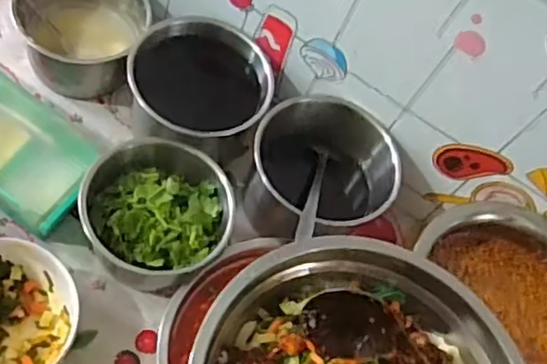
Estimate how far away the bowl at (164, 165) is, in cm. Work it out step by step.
Opposite edges: (76, 206), (235, 206)
Actual span ≈ 16.4 cm
Span in pixels = 235 - 76 = 159 px
Focal length ≈ 650 px
Depth = focal length * actual span / span in pixels = 650 * 16.4 / 159 = 67.0 cm
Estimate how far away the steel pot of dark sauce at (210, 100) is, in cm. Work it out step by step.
Opposite edges: (129, 54), (269, 109)
Actual span ≈ 16.6 cm
Span in pixels = sqrt((269 - 129)^2 + (109 - 54)^2) = 150 px
Depth = focal length * actual span / span in pixels = 650 * 16.6 / 150 = 71.9 cm
